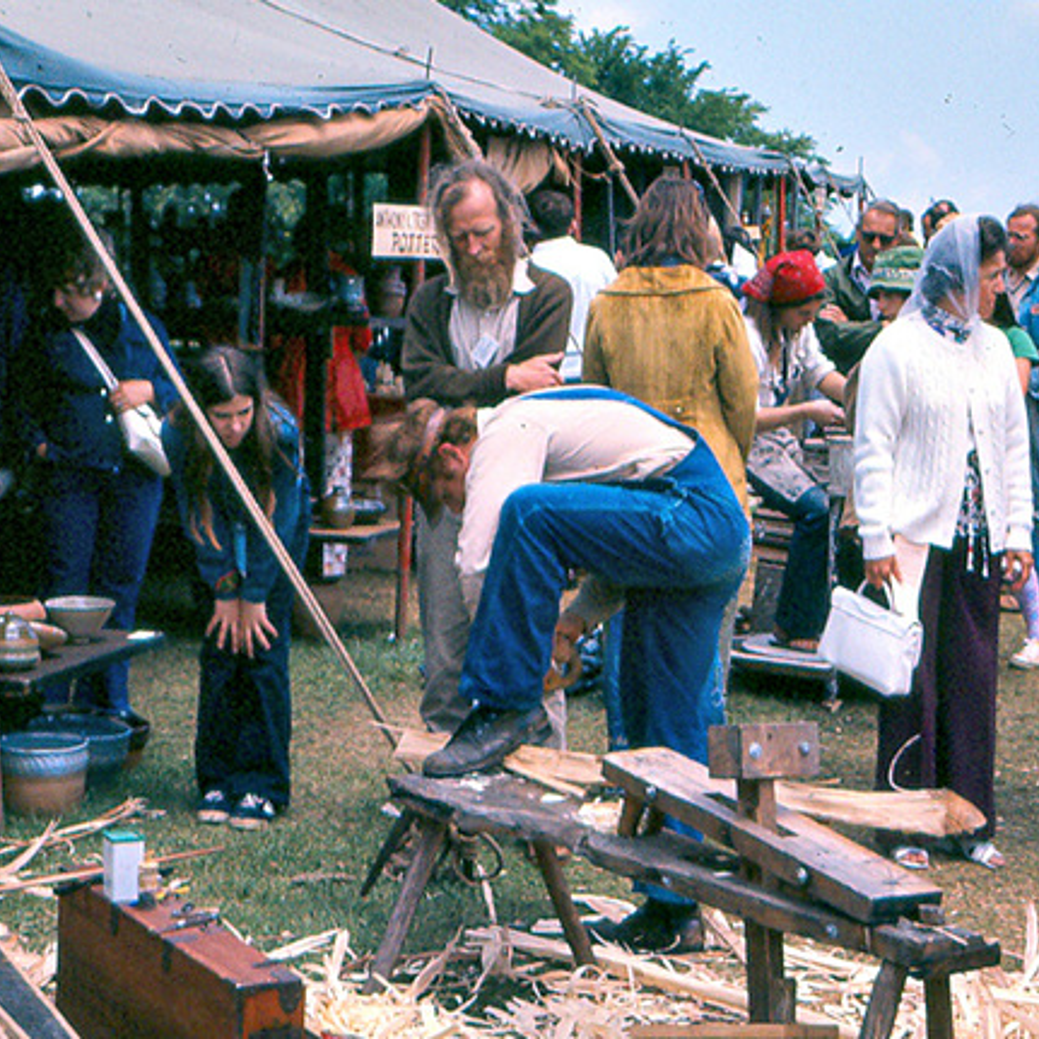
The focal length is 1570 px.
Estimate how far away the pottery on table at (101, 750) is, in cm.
557.4
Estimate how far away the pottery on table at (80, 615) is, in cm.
558.6
